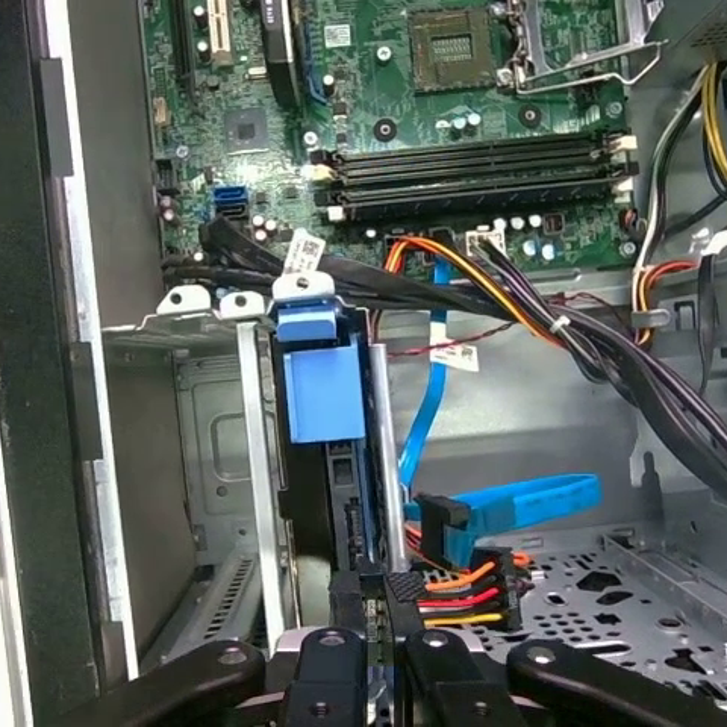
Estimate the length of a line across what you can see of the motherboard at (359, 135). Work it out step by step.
Physical size ≈ 23.9 cm
Edges: (152, 135), (627, 135)
Apparent size = 627 - 152 = 475 px
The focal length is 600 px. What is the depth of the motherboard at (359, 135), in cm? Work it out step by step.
Distance = focal length * physical size / apparent size = 600 * 23.9 / 475 = 30.2 cm
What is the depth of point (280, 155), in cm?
30.8
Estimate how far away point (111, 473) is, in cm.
16.2
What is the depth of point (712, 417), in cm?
21.9
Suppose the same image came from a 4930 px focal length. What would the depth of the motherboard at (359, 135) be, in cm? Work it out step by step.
Distance = focal length * physical size / apparent size = 4930 * 23.9 / 475 = 248.1 cm
